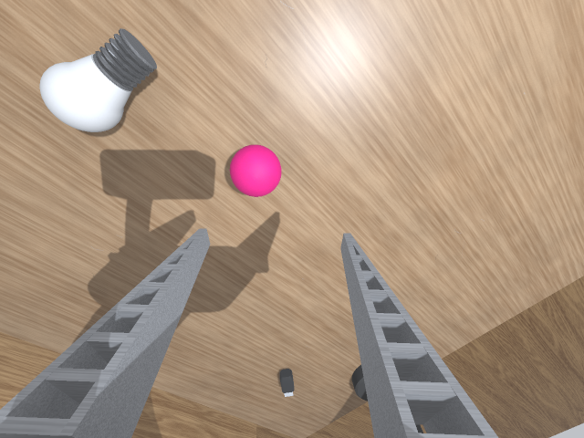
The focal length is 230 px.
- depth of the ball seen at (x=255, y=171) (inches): 6.8
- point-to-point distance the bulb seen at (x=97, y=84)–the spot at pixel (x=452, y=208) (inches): 12.8
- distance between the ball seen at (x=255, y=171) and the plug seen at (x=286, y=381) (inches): 12.8
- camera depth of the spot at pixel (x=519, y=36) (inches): 7.3
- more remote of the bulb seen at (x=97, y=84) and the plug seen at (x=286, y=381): plug
